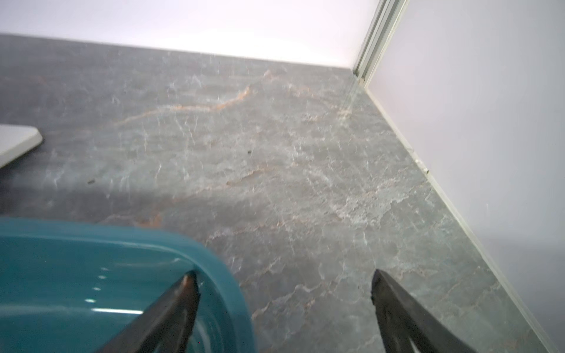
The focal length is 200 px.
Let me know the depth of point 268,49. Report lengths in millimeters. I'd say 389 mm.
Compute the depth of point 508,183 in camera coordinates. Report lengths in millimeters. Estimated at 222 mm.
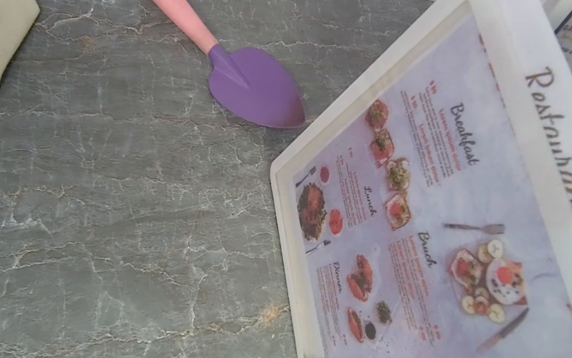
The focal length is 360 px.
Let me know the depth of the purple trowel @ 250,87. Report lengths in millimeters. I'd say 356 mm.
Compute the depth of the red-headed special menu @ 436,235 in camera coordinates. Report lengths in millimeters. Estimated at 175 mm.
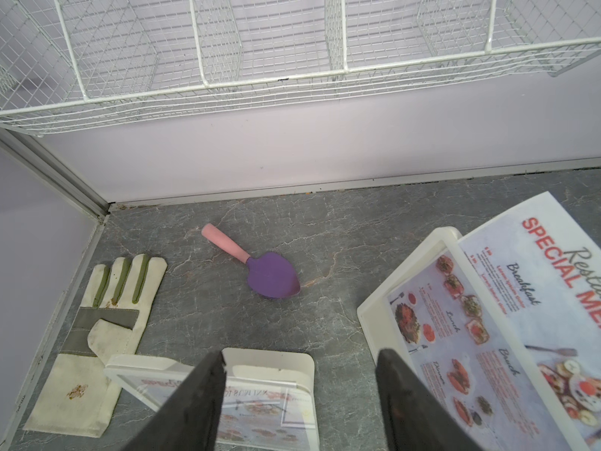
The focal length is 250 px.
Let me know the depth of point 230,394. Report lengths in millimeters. I'd say 196 mm.
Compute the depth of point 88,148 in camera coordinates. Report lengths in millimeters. Estimated at 479 mm.
